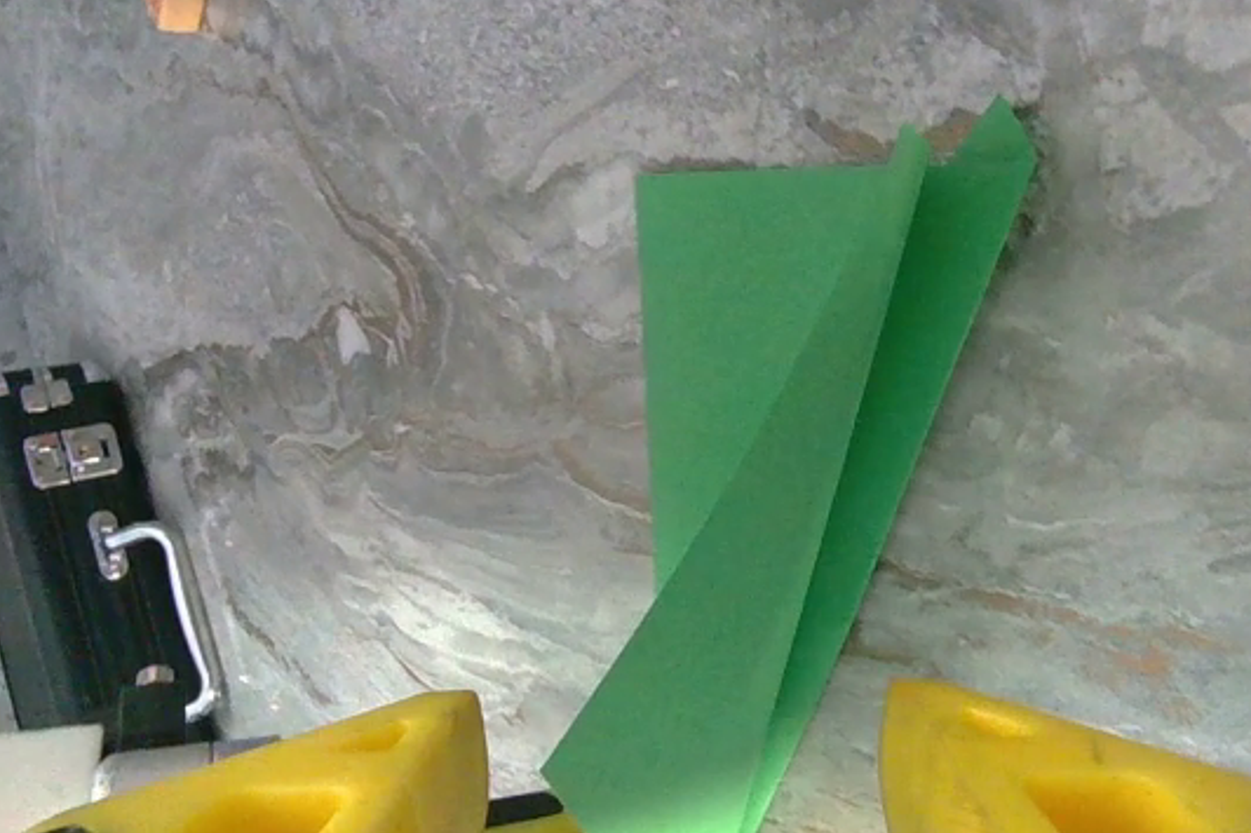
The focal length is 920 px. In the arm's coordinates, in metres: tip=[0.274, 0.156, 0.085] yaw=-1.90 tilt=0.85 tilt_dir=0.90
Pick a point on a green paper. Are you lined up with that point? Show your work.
Green paper: pixel (761, 282)
Going straight down, the gripper lands at: (1016, 549)
Error right in the picture ≈ -0.048 m
Error up in the picture ≈ 0.039 m
Picture right, in the arm's axes = (cos(yaw), sin(yaw)) = (cos(-1.90), sin(-1.90)) = (-0.323, -0.946)
Picture up, in the arm's axes = (-sin(yaw), cos(yaw)) = (0.946, -0.323)
Move = error right × picture right + error up × picture up = -0.048 × (-0.323, -0.946) + 0.039 × (0.946, -0.323) = (0.052, 0.033) m
New position = tip + move = (0.274, 0.156) + (0.052, 0.033) = (0.326, 0.189) m
Length of the move = √(0.052² + 0.033²) = 0.062 m
Lined up (within 0.02 m)? 0.062 ≥ 0.02, so no
